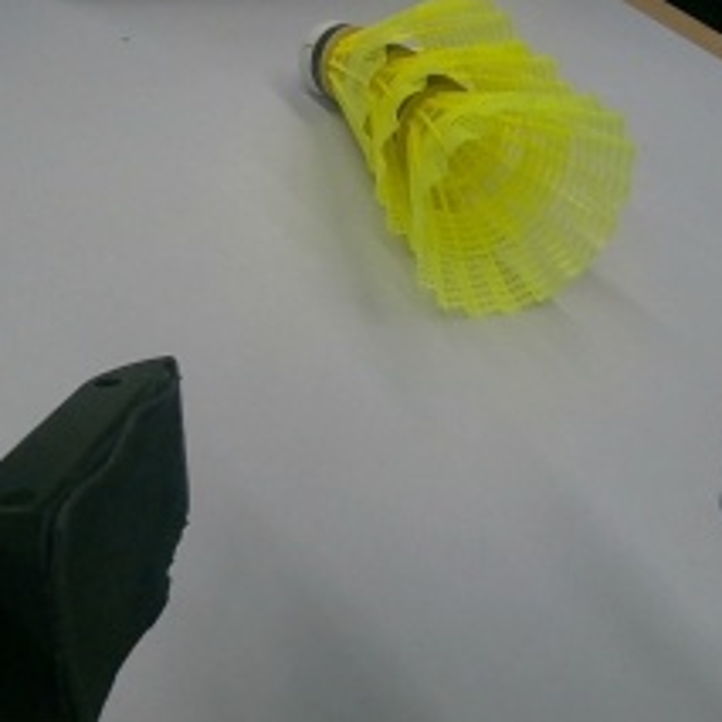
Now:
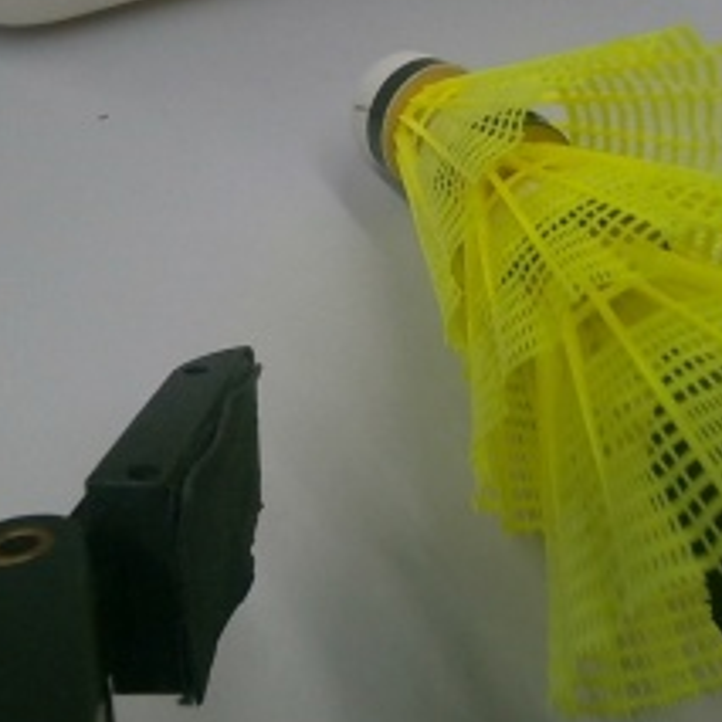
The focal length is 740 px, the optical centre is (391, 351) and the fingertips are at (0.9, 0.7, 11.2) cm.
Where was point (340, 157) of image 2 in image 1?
[291, 79]
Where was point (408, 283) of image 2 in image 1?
[336, 165]
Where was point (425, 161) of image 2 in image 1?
[346, 82]
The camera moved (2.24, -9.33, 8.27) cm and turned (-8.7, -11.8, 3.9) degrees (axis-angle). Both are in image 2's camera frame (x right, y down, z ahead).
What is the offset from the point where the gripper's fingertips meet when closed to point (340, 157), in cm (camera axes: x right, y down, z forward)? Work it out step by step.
Match in image 1: (291, 79)
Lens distortion: small
Without the rotation = (291, 79) rotated by (8.7, 11.8, -3.9) degrees = (419, -51)
Disparity in y = -51 - 157 = -208 px
Pixels from centre = -51 - 351 = -402 px
Depth = (focal length * move down - pixels from centre * move ahead) / disparity = (740 * (-9.33) - (-402) * 8.27) / (-208) = (-6904.2 - (-3324.54)) / (-208) = -3579.66 / (-208) = 17.2 cm
Right of the camera = (x - centre x) * depth / focal length = (340 - 391) * 17.2 / 740 = -1.2 cm
Down from the camera = (y - centre y) * depth / focal length = (157 - 351) * 17.2 / 740 = -4.5 cm
From the fingertips = (right, down, depth) - fingertips = (-1.2, -4.5, 17.2) - (0.9, 0.7, 11.2) = (-2.1, -5.2, 6.0) cm
Between the fingers? no
